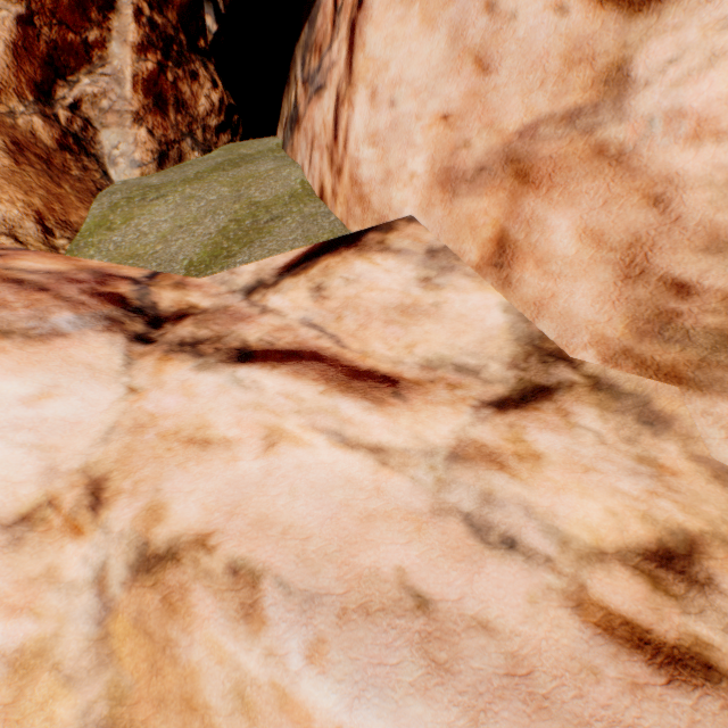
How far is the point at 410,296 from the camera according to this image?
3.95 metres

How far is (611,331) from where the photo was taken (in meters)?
2.99

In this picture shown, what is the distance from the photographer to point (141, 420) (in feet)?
9.59

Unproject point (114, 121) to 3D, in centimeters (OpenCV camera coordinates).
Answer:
(-584, -568, 852)

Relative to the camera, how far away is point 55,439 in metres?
2.74

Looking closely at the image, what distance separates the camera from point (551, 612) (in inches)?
71.2

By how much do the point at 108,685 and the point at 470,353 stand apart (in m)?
3.38

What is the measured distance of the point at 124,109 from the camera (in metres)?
8.46

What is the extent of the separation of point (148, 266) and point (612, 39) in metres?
6.81

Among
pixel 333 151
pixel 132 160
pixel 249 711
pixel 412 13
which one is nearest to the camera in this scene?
pixel 249 711

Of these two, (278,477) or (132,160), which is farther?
(132,160)

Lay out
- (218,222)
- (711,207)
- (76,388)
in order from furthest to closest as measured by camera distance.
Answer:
(218,222) → (76,388) → (711,207)

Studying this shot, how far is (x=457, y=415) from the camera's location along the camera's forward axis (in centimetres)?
298

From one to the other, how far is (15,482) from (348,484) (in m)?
2.26

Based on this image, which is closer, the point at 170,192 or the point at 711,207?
the point at 711,207

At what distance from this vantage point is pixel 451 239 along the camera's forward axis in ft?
13.9

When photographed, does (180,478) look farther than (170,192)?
No

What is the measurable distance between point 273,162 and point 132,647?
9907mm

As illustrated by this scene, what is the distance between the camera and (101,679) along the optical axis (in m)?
2.03

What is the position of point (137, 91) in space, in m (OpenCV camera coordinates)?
(-5.29, -6.36, 8.49)

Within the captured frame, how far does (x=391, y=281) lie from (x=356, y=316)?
62cm

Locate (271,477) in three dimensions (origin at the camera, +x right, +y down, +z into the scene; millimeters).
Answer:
(-646, 789, 2537)

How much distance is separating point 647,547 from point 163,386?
12.0 ft
